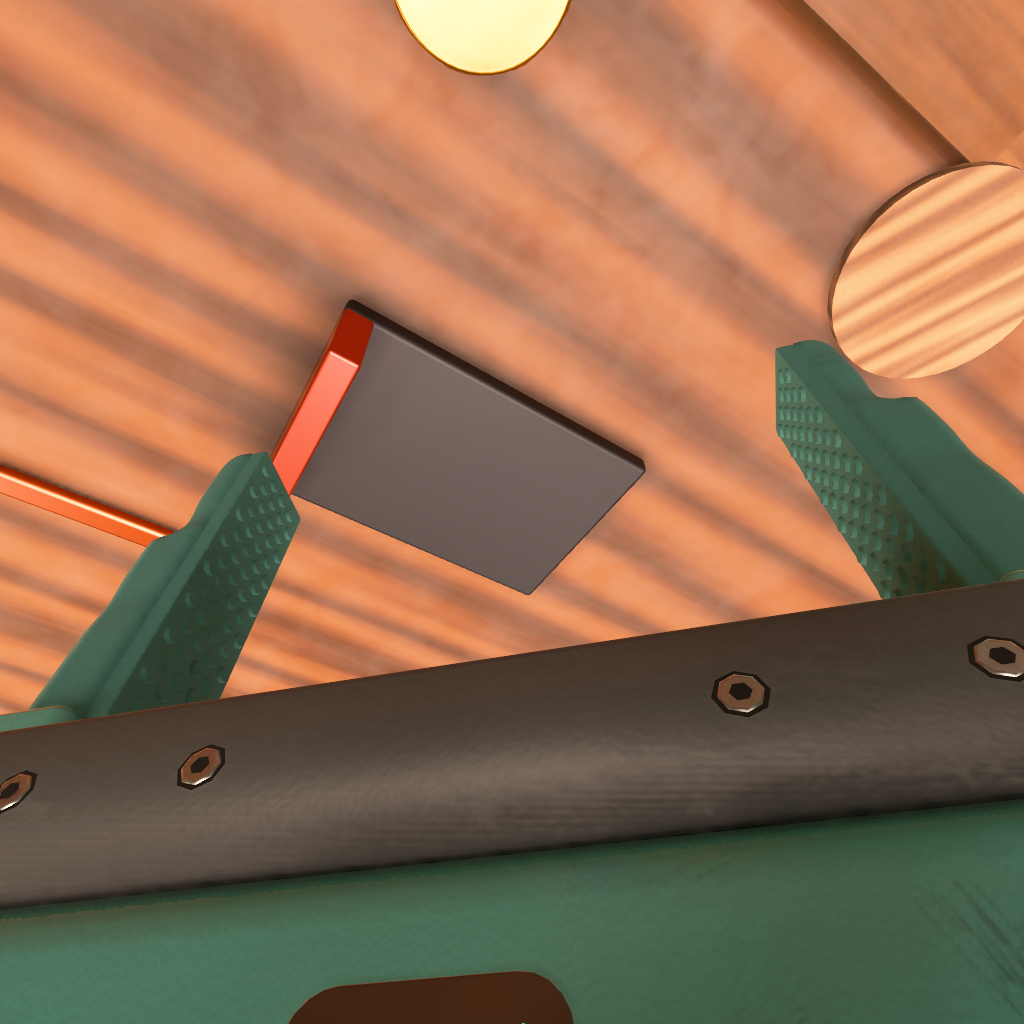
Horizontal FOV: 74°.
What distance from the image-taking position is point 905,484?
95 mm

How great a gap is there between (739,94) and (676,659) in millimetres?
286

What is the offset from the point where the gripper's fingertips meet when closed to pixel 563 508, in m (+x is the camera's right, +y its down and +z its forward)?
(0.028, 0.014, 0.241)

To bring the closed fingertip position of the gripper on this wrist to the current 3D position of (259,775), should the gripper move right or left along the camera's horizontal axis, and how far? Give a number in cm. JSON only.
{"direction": "left", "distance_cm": 2.4}

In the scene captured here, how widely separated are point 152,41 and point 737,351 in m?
0.281

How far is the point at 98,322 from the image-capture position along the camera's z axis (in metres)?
0.328

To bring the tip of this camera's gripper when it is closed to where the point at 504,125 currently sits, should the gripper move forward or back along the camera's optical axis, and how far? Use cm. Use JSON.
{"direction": "forward", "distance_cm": 12.6}

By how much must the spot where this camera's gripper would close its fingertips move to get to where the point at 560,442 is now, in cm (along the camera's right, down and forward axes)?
(2.5, -2.1, 21.1)

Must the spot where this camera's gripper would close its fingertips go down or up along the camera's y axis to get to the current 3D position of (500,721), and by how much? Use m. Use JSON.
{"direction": "down", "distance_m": 0.035}

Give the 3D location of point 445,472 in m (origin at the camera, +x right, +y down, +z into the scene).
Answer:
(-0.037, -0.022, 0.375)

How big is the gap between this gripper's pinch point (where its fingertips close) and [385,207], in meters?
0.194

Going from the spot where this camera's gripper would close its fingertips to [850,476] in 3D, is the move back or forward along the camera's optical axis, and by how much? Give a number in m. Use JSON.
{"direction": "back", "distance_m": 0.043}

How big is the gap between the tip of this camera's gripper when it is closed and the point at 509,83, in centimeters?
19.2

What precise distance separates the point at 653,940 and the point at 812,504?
405 millimetres

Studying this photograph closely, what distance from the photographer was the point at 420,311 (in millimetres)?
328

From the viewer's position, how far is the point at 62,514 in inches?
15.52

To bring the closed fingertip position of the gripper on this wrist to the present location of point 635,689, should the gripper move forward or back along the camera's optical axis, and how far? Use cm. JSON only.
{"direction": "back", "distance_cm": 9.1}

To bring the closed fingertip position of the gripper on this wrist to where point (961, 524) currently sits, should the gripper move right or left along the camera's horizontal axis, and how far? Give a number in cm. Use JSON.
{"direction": "right", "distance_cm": 5.5}

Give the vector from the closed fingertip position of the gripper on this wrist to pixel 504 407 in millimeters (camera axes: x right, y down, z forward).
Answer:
(-5, -37, 197)

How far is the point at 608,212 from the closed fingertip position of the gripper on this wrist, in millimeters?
192
